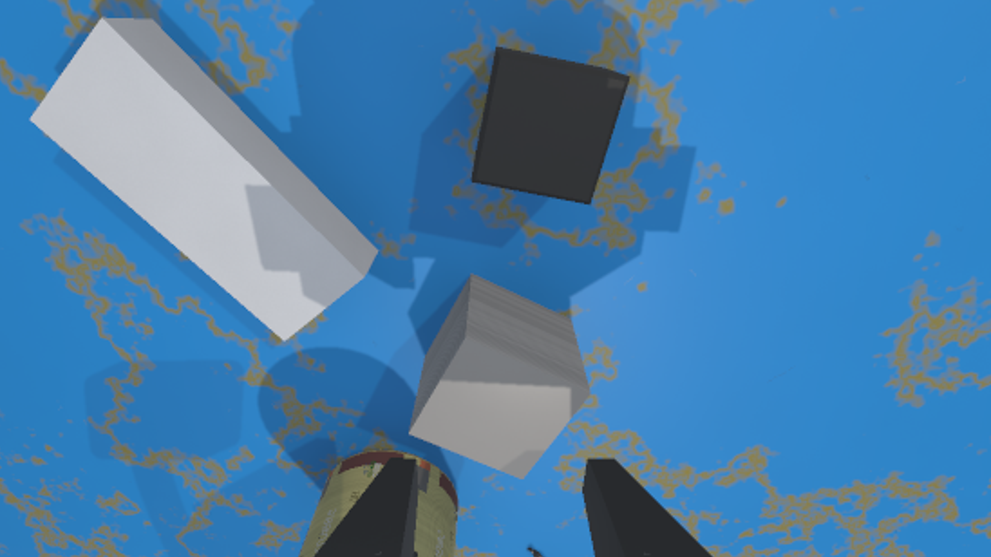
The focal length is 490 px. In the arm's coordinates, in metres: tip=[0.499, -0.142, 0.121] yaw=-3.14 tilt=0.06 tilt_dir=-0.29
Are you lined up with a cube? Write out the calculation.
Cube: pixel (500, 378)
Spot straight below the gripper: (500, 422)
Offset right in the picture: about -0.001 m
Offset up in the picture: about 0.018 m
Picture right, in the arm's axes = (cos(yaw), sin(yaw)) = (cos(-3.14), sin(-3.14)) = (-1.000, -0.002)
Picture up, in the arm's axes = (-sin(yaw), cos(yaw)) = (0.002, -1.000)
Move = offset right * picture right + offset up * picture up = -0.001 * (-1.000, -0.002) + 0.018 * (0.002, -1.000) = (0.001, -0.018) m
Goal = tip + move = (0.499, -0.142) + (0.001, -0.018) = (0.500, -0.160) m
Distance to move = sqrt(0.001^2 + (-0.018)^2) = 0.018 m
Lined up (within 0.02 m)? 0.018 < 0.02, so yes
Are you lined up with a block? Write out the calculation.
Block: pixel (203, 174)
Spot straight below the gripper: (500, 422)
Offset right in the picture: about -0.095 m
Offset up in the picture: about 0.076 m
Picture right, in the arm's axes = (cos(yaw), sin(yaw)) = (cos(-3.14), sin(-3.14)) = (-1.000, -0.002)
Picture up, in the arm's axes = (-sin(yaw), cos(yaw)) = (0.002, -1.000)
Move = offset right * picture right + offset up * picture up = -0.095 * (-1.000, -0.002) + 0.076 * (0.002, -1.000) = (0.095, -0.076) m
Goal = tip + move = (0.499, -0.142) + (0.095, -0.076) = (0.594, -0.218) m
Distance to move = sqrt(0.095^2 + (-0.076)^2) = 0.122 m
Lined up (within 0.02 m)? 0.122 >= 0.02, so no
